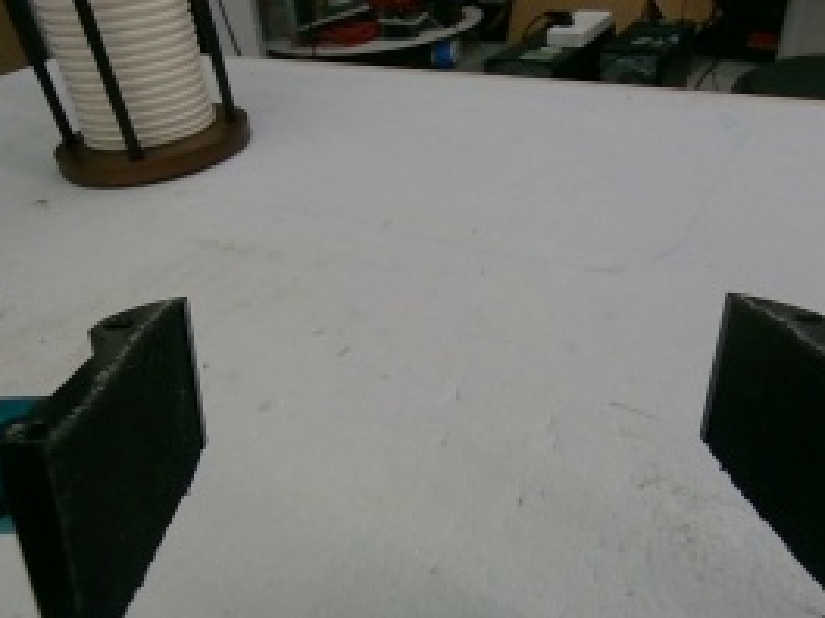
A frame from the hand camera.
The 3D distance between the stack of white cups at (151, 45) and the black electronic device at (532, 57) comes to 54.4 in.
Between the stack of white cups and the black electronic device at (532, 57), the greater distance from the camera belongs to the black electronic device.
